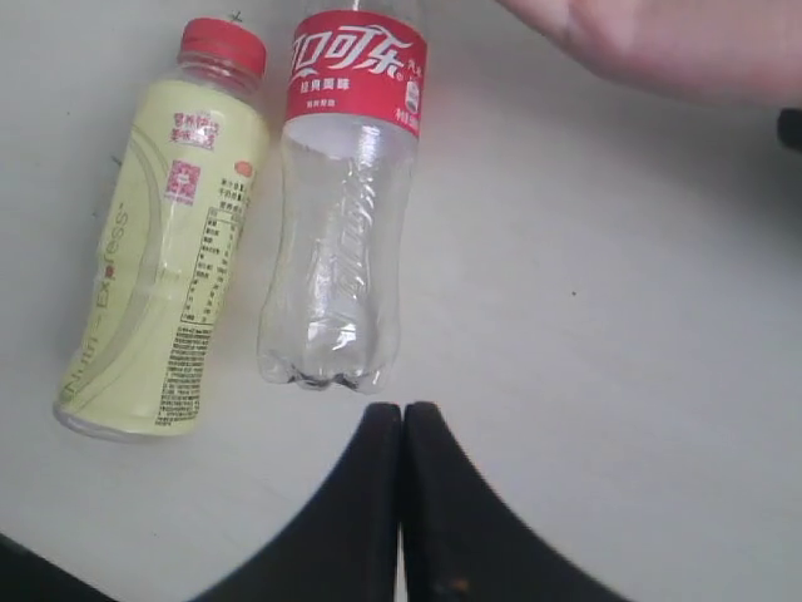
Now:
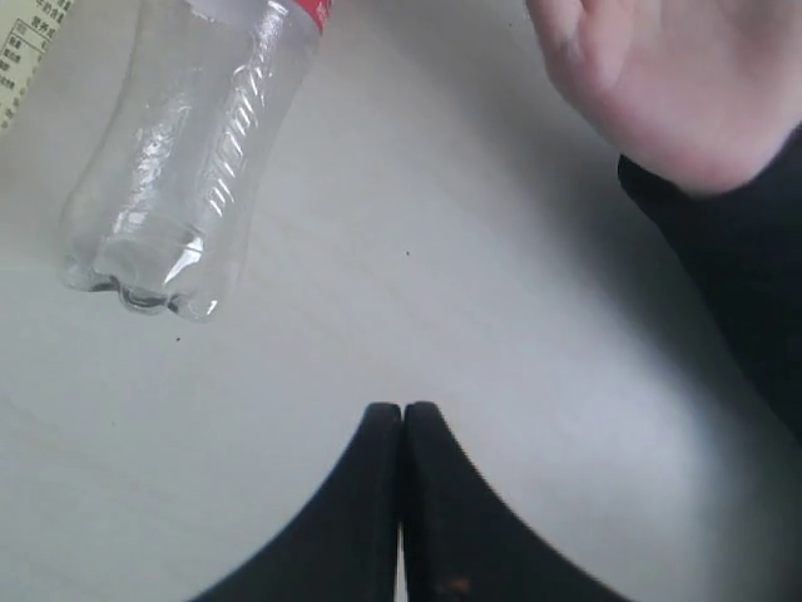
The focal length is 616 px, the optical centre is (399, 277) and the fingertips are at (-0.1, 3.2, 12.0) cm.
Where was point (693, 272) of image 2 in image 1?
out of view
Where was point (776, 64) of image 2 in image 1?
out of view
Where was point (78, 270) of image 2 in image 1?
[278, 369]
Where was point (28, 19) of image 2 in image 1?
[216, 205]
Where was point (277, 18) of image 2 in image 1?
[372, 139]
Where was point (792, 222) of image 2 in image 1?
out of view
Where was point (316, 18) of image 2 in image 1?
[400, 123]
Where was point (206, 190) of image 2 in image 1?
[346, 283]
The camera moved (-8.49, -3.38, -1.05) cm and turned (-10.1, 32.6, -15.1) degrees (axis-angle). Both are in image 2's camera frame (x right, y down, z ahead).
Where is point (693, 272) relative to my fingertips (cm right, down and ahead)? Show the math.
In image 1: out of view, so can't triangulate
Depth ≈ 27.8 cm
Right of the camera = (x - centre x) * depth / focal length = (693 - 399) * 27.8 / 616 = 13.3 cm
Down from the camera = (y - centre y) * depth / focal length = (272 - 277) * 27.8 / 616 = -0.2 cm
Offset = (right, down, depth) - fingertips = (13.3, -0.2, 27.8) - (-0.1, 3.2, 12.0) = (13.4, -3.4, 15.8) cm
Between the fingers? no
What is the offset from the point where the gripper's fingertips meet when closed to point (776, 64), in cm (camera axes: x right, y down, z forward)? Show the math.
In image 1: out of view, so can't triangulate
Depth ≈ 19.7 cm
Right of the camera ≈ 11.9 cm
Down from the camera ≈ -6.7 cm
Offset = (right, down, depth) - fingertips = (11.9, -6.7, 19.7) - (-0.1, 3.2, 12.0) = (12.0, -9.9, 7.7) cm
Between the fingers? no
